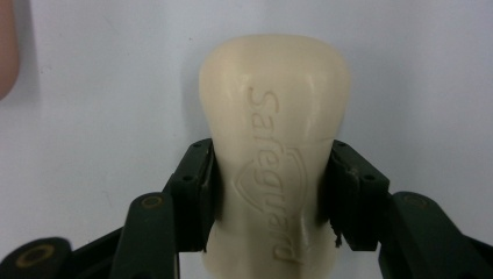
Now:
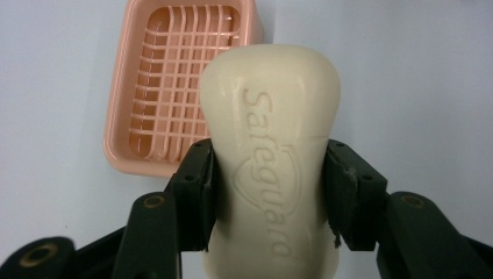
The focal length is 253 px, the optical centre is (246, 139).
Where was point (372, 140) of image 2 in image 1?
[203, 14]
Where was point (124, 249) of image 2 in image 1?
on the gripper
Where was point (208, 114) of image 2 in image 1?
moved
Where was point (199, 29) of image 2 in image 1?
out of view
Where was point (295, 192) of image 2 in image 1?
moved
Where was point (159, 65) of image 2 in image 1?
out of view
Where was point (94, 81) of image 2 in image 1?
out of view
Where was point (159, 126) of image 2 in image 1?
out of view
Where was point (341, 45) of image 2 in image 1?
out of view
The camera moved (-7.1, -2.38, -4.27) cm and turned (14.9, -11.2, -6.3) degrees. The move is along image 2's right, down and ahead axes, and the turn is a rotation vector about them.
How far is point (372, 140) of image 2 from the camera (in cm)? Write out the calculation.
In image 1: (203, 14)
Lens distortion: small
Corrected for the turn = (203, 14) rotated by (-14.9, 11.2, 6.3) degrees = (264, 88)
Parallax in x = 264 − 372 = -108 px
Pixels from centre = 264 − 246 = 18 px
Depth = (focal length × move right − pixels from centre × move ahead) ÷ parallax = (253 × (-7.1) − 18 × (-4.27)) ÷ (-108) = (-1796.3 − (-76.86)) ÷ (-108) = -1719.44 ÷ (-108) = 15.9 cm
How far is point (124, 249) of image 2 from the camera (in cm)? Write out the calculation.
In image 1: it moves with the camera, so can't triangulate
Depth by eye ≈ 5.2 cm
